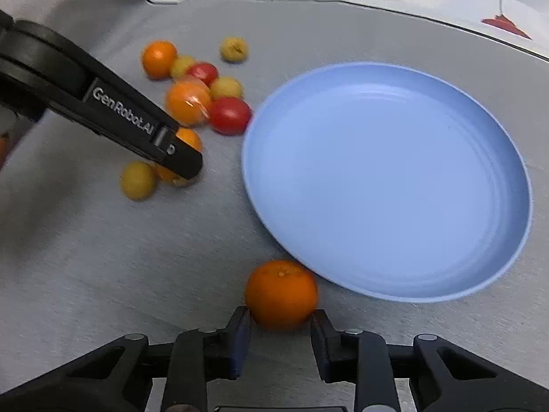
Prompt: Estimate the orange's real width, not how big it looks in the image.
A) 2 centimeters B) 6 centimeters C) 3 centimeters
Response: C

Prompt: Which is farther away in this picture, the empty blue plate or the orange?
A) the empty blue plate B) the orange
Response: A

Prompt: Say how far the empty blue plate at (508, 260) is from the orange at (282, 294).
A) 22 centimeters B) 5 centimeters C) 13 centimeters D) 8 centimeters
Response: C

